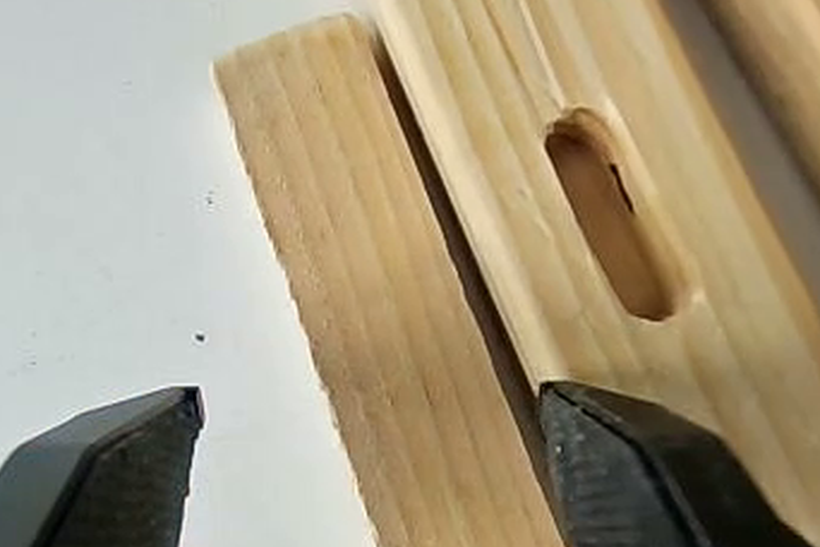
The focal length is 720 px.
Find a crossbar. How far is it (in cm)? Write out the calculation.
Pixel: (394, 457)
Endpoints: (358, 479), (517, 425)
Size in the image = √((517 - 358)² + (479 - 425)²) = 168 px
True size ≈ 2.5 cm
Distance = focal length · true size / size in the image = 720 · 2.5 / 168 = 10.7 cm
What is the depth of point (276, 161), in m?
0.118
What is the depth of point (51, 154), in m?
0.132
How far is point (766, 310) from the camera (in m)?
0.101
